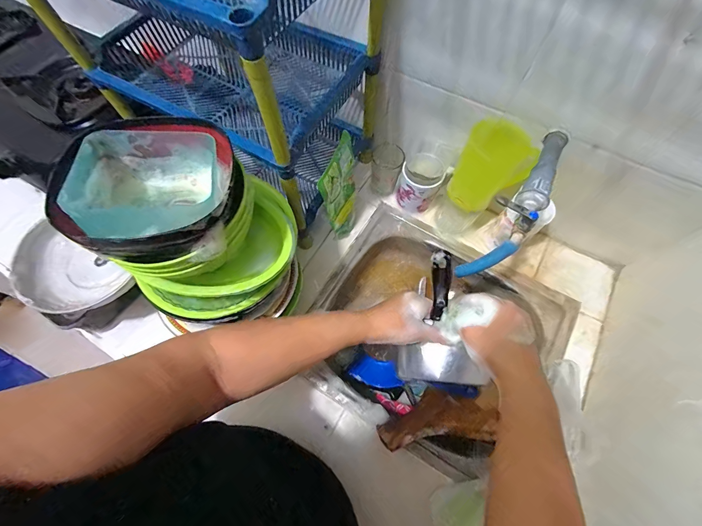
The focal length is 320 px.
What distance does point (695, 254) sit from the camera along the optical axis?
0.469 meters

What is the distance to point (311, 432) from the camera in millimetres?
506

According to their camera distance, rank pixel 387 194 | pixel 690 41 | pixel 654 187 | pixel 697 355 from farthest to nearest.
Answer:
pixel 387 194, pixel 654 187, pixel 697 355, pixel 690 41

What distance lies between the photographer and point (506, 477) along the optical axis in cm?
28.7

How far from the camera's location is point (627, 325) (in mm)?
528

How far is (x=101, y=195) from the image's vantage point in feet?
1.197

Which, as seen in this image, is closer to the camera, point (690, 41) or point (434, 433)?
point (690, 41)

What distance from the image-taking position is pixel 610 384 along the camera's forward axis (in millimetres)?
484

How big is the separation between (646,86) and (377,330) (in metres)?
0.442

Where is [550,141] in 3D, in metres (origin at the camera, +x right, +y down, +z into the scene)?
(0.304, -0.184, 0.481)

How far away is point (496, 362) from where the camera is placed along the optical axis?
334 mm

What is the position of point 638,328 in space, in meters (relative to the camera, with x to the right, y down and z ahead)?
(0.453, 0.104, 0.497)

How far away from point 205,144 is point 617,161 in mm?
574

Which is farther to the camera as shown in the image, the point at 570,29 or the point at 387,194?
the point at 387,194

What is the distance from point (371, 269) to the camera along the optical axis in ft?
2.350

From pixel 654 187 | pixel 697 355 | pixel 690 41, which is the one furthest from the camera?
pixel 654 187

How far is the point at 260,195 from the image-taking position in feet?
1.317

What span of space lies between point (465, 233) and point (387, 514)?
1.647 ft

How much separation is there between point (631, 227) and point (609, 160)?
15.3 centimetres

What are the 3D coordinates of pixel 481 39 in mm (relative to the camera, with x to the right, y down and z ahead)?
(176, -303, 427)

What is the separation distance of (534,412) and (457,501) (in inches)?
10.42

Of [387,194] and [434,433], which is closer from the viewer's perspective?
[434,433]

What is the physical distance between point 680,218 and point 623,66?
10.65 inches
